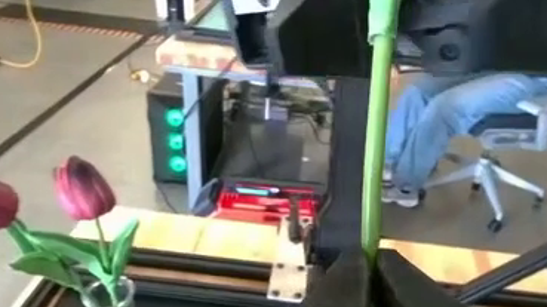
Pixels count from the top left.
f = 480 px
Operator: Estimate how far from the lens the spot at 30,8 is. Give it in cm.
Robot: 484.6
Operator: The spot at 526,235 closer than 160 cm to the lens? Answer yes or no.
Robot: No.
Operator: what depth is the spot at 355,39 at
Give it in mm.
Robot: 144
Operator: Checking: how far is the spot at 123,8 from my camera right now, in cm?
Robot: 519.7
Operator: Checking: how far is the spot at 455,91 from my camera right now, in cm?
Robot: 184.9
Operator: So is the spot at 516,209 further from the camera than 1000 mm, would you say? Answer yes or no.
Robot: Yes.
